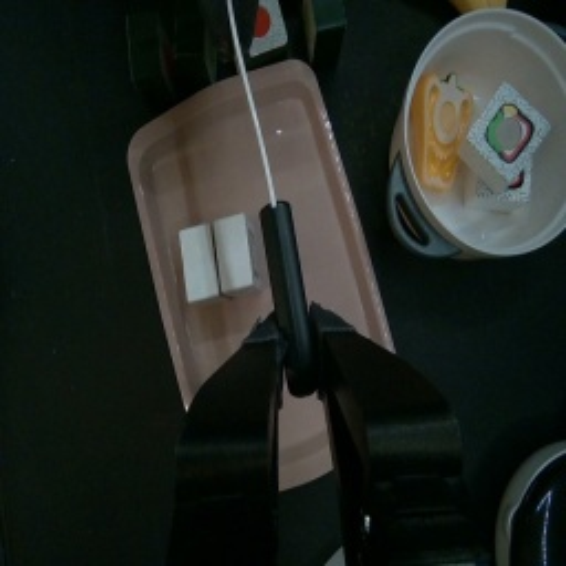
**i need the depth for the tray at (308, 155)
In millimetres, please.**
272 mm

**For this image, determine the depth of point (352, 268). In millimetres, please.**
260 mm

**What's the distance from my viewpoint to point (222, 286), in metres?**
0.222 m

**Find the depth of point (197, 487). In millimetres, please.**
71 mm

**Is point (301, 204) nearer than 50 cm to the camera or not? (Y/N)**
Y

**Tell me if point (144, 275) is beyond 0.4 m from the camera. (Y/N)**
N

